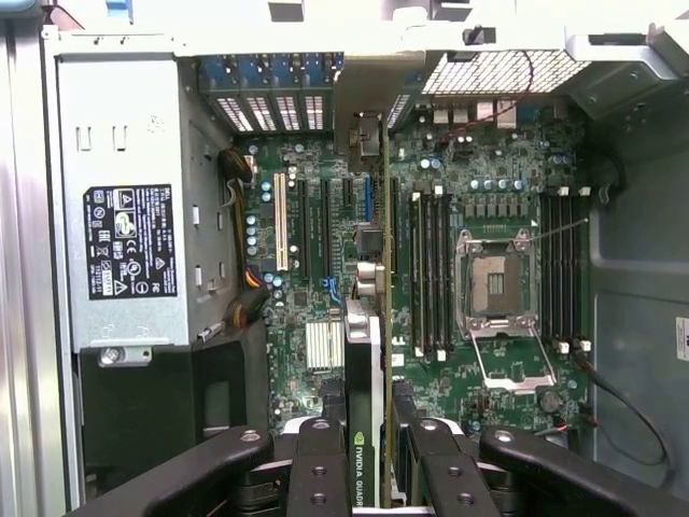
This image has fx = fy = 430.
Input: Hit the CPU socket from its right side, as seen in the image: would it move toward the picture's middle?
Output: Yes
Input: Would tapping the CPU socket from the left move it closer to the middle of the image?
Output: No
